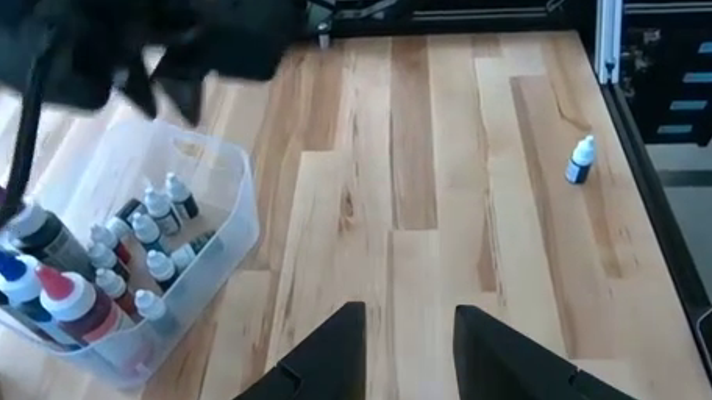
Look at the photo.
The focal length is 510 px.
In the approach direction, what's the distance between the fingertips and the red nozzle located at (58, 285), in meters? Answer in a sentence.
Ignoring sideways offset, the red nozzle located at (58, 285) is ahead of the fingertips along the gripper's axis by 0.190 m.

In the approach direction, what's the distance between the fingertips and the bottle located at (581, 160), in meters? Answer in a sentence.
Ignoring sideways offset, the bottle located at (581, 160) is ahead of the fingertips along the gripper's axis by 0.360 m.

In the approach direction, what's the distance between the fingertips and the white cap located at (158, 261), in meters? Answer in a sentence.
Ignoring sideways offset, the white cap located at (158, 261) is ahead of the fingertips along the gripper's axis by 0.270 m.

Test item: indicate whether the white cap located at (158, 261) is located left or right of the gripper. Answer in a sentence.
With the gripper as reference, the white cap located at (158, 261) sits to the left.

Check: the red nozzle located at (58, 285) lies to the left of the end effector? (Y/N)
Y

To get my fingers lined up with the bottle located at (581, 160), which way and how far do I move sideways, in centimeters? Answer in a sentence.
Centering the tool tip on the bottle located at (581, 160) calls for a sideways translation of 17.9 cm right.

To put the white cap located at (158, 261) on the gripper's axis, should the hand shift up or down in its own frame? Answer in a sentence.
For pointing at the white cap located at (158, 261), the required vertical shift in the end effector's frame is down.

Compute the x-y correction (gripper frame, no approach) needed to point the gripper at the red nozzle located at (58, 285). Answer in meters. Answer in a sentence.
To line the gripper up with the red nozzle located at (58, 285) in its own frame, it should move 0.208 m left and 0.077 m down.

